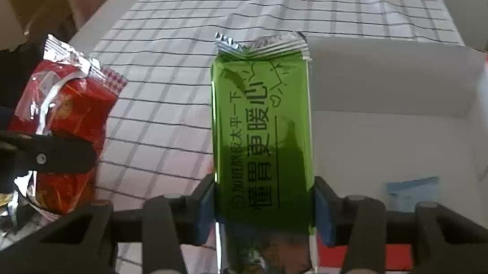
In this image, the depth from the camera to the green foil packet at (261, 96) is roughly 13 centimeters.
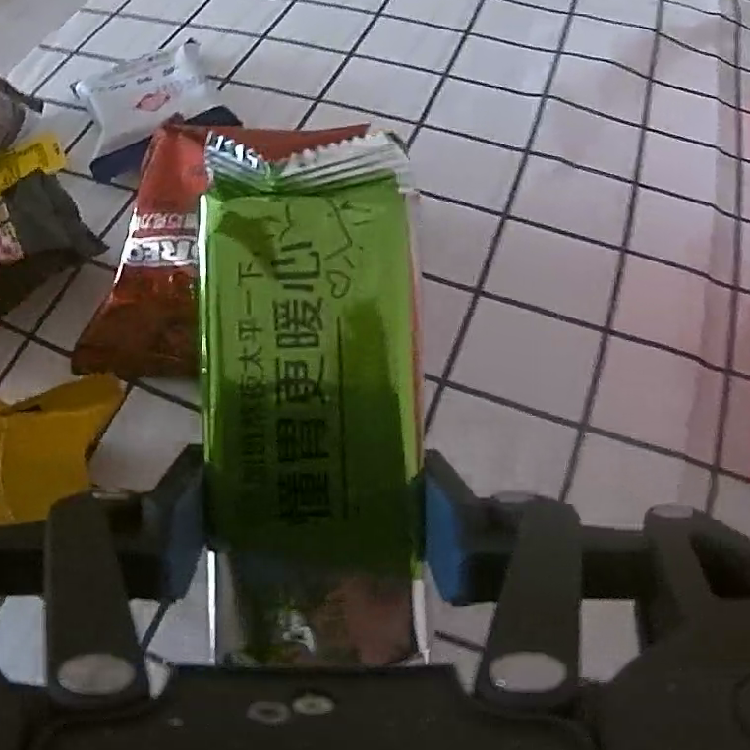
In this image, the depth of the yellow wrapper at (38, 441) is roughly 20 centimeters.
